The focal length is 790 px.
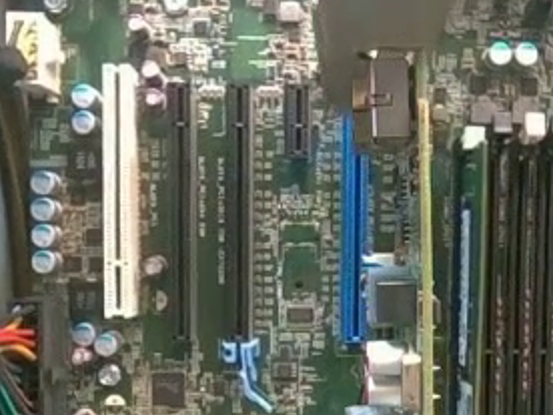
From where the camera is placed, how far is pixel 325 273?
284mm

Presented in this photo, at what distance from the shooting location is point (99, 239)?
11.29 inches

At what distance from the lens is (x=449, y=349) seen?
27.9 centimetres

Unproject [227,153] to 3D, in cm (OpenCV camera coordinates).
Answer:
(-1.7, -1.9, 28.6)

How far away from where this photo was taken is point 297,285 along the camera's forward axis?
283 mm

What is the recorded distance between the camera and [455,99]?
28.5cm

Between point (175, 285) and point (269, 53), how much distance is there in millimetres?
89

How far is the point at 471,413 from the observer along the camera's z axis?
9.88 inches

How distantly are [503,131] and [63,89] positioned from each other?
0.503 feet

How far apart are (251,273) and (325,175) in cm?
4.4

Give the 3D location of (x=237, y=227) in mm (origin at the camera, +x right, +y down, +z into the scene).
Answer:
(-13, 8, 283)

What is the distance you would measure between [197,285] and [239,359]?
31 mm

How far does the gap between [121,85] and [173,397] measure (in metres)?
0.11

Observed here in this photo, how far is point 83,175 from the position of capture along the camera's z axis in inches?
11.33

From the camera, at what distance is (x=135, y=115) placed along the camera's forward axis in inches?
11.09

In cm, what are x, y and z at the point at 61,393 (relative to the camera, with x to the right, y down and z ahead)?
(-7.4, 6.5, 27.4)

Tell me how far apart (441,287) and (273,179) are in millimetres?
72

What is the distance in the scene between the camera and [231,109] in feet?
0.93
